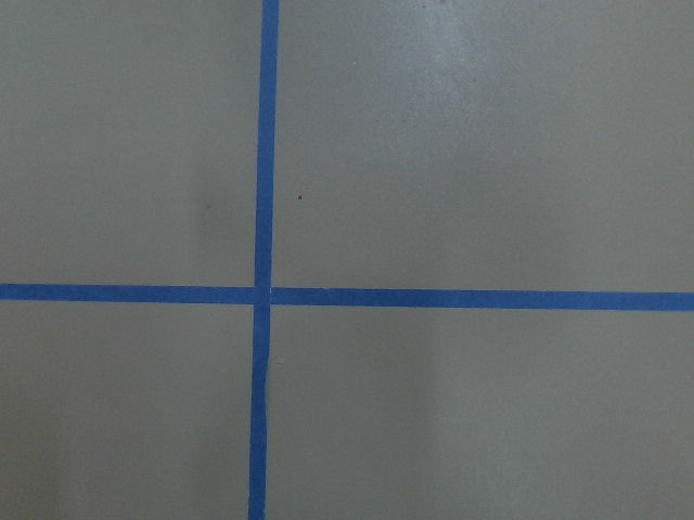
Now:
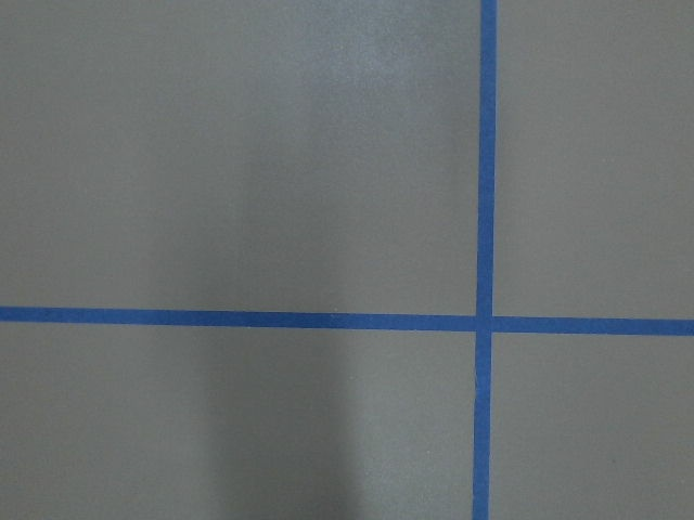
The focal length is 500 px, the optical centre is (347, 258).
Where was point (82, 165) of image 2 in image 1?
[503, 123]
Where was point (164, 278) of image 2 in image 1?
[605, 255]
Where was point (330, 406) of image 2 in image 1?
out of view
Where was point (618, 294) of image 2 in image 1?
out of view
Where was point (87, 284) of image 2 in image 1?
[510, 262]
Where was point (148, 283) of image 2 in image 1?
[585, 260]
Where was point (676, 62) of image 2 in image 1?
out of view
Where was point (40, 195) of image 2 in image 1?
[451, 159]
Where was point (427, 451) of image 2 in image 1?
out of view
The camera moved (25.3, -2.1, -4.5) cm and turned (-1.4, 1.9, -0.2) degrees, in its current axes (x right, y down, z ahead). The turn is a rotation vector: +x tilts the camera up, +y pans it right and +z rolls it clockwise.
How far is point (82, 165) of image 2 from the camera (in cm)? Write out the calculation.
Same point in image 1: (503, 123)
Lens distortion: small
Corrected for the turn = (503, 123) rotated by (1.4, -1.9, 0.2) degrees = (486, 112)
Shift in x = 486 − 82 = 404 px
Pixels from centre = 486 − 347 = 139 px
Depth = (focal length × move right − pixels from centre × move ahead) / shift = (500 × 25.3 − 139 × (-4.5)) / 404 = (12650 − (-625.5)) / 404 = 13275.5 / 404 = 32.9 cm
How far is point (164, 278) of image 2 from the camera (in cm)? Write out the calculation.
Same point in image 1: (605, 255)
Lens distortion: small
Corrected for the turn = (605, 255) rotated by (1.4, -1.9, 0.2) degrees = (584, 244)
Shift in x = 584 − 164 = 420 px
Pixels from centre = 584 − 347 = 237 px
Depth = (focal length × move right − pixels from centre × move ahead) / shift = (500 × 25.3 − 237 × (-4.5)) / 420 = (12650 − (-1066.5)) / 420 = 13716.5 / 420 = 32.7 cm
